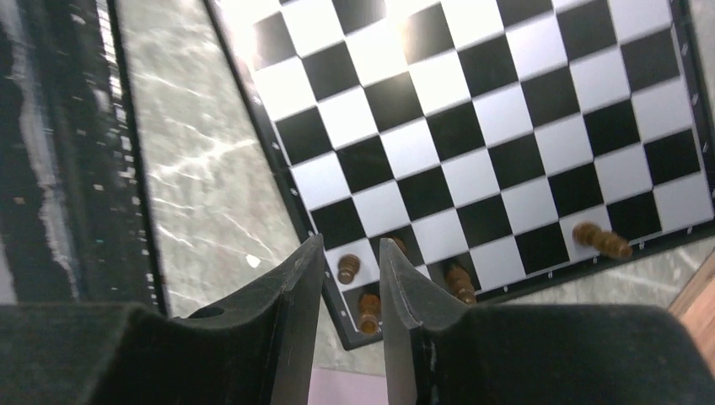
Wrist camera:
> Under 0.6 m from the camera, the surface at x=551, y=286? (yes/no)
Yes
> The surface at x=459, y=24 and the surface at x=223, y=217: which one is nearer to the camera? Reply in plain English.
The surface at x=459, y=24, it seems.
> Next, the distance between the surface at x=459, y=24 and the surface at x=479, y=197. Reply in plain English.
The distance is about 0.111 m.
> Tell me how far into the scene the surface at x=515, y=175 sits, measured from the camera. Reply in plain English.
It's roughly 0.242 m from the lens.
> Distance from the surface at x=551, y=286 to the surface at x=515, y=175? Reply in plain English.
Roughly 0.084 m.
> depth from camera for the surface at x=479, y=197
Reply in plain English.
Roughly 0.246 m.
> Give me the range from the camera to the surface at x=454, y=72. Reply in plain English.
Estimated at 0.232 m.
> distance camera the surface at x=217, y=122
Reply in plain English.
Close to 0.262 m.
